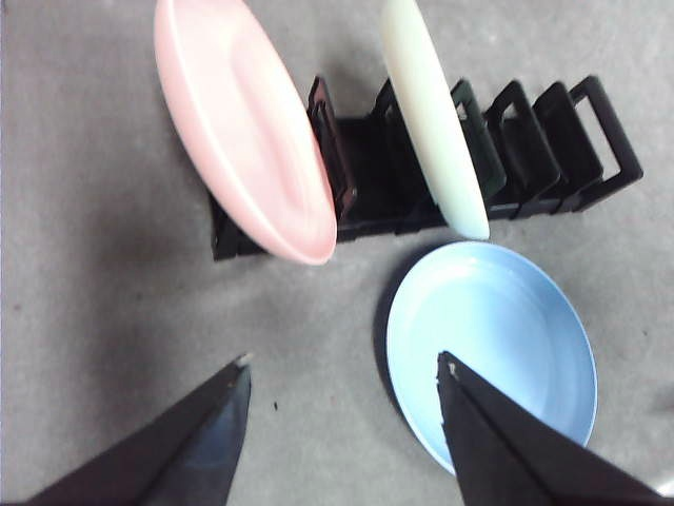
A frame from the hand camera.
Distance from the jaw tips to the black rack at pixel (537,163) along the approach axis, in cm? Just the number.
35.1
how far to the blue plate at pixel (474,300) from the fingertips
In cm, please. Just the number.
33.1
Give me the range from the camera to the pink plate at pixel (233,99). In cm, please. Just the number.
32.5
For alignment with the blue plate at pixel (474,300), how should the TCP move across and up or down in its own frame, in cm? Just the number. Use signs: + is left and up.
(-11.6, -12.1)
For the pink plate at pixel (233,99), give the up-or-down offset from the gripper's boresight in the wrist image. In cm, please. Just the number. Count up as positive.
+5.5
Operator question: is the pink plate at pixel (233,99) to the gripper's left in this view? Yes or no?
Yes
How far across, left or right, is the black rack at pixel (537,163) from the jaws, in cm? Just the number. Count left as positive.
-18.1
